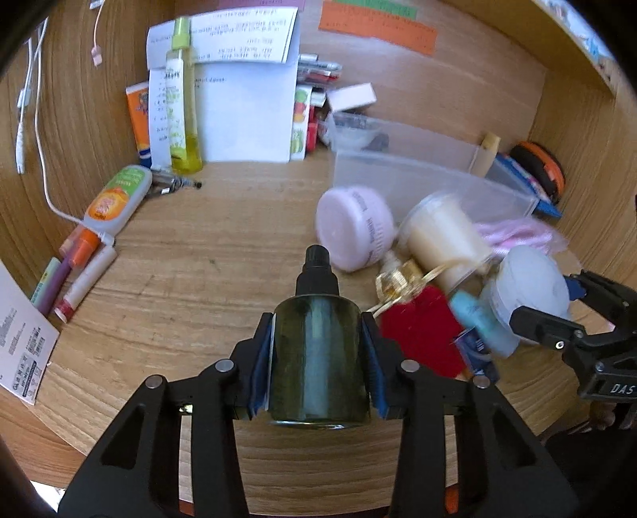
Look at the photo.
how far away is the surface at x=302, y=240 from the surface at x=223, y=164
In meters, please.
0.192 m

0.5 m: is the surface at x=273, y=239 farther than that from the camera?
no

What's the distance from my viewpoint to the surface at x=423, y=304 in meters?
0.148 m

Which is more close to camera, the surface at x=456, y=144 or the surface at x=249, y=366?
the surface at x=249, y=366

